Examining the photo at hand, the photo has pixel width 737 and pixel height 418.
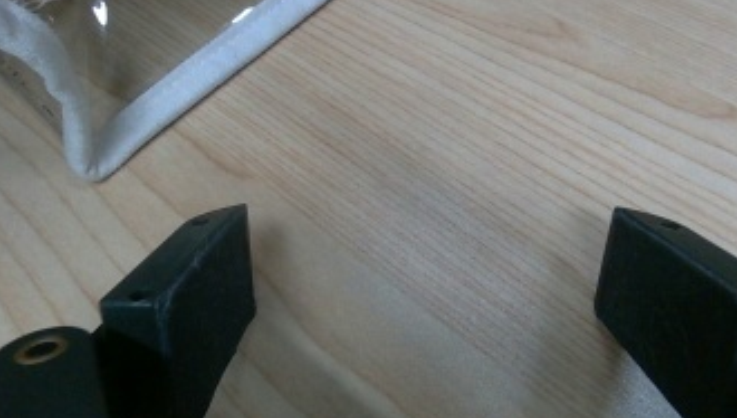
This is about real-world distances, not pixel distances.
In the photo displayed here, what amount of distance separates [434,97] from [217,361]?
0.289ft

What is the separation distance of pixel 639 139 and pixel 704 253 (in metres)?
0.061

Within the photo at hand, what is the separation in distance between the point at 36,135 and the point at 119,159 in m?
0.027

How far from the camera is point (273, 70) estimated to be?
13.7 centimetres

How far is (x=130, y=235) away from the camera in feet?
0.371

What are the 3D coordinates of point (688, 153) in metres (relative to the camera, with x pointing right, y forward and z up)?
(0.081, 0.120, 0.014)

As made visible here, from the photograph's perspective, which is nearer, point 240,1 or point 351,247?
point 351,247

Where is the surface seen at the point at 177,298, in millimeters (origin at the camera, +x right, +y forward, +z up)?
(-24, 61, -11)

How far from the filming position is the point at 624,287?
8.2 centimetres

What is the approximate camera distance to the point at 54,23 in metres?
0.147

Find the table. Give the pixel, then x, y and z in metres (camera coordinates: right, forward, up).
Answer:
(528, 83), at (0.044, 0.133, 0.034)

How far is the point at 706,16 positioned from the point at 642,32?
0.073 feet

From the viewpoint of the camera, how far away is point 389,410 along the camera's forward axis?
0.093m

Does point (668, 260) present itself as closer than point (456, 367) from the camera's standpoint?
Yes

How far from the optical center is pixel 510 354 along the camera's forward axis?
97 mm

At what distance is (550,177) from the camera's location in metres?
0.118

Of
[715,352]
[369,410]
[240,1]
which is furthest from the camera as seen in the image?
[240,1]

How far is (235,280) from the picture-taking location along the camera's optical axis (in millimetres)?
81
